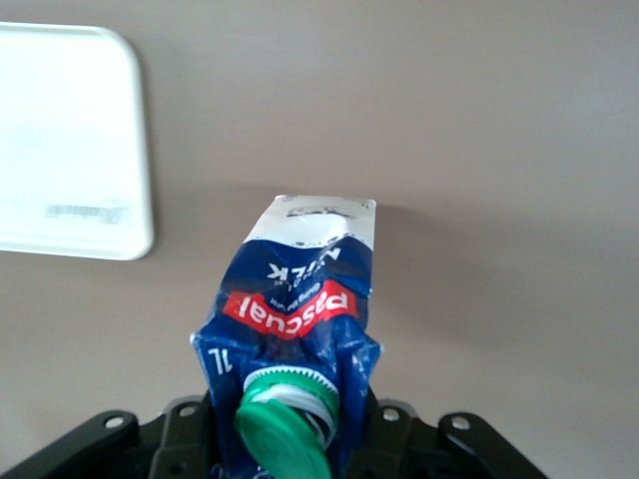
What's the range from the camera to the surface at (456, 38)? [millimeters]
318
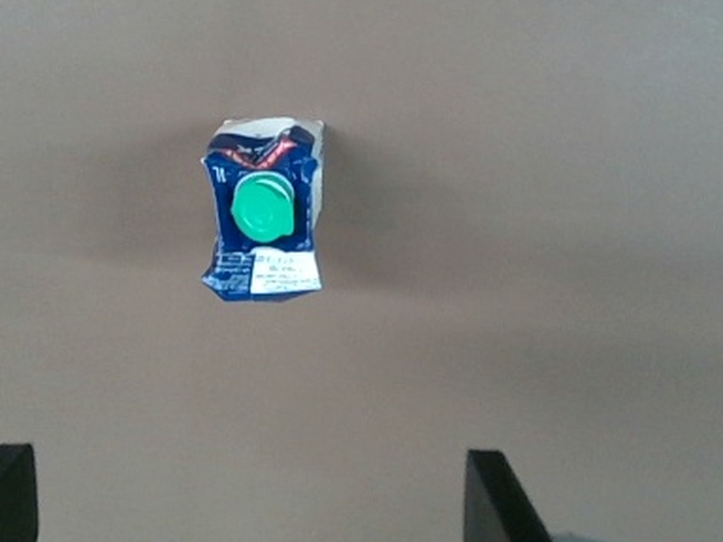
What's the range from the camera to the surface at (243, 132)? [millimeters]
440
